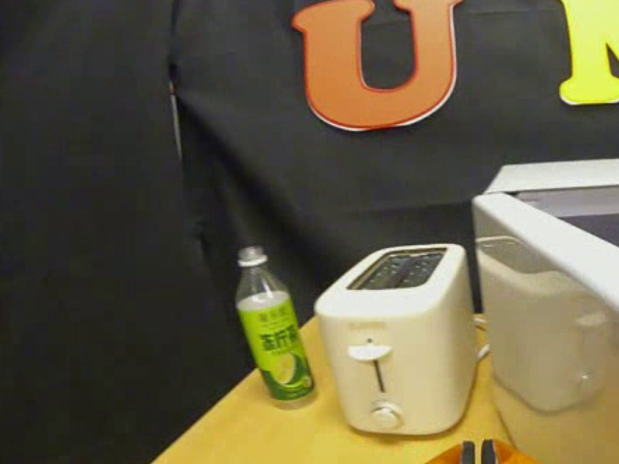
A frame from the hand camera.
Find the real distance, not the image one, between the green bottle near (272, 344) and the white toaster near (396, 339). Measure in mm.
159 mm

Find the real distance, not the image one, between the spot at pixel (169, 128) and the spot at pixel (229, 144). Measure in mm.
124 mm

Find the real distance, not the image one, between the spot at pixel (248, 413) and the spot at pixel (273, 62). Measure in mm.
631 mm

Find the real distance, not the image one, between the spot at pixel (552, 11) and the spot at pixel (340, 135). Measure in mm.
440 mm

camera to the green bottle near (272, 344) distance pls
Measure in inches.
18.4 in

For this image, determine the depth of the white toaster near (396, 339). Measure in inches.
14.2 in

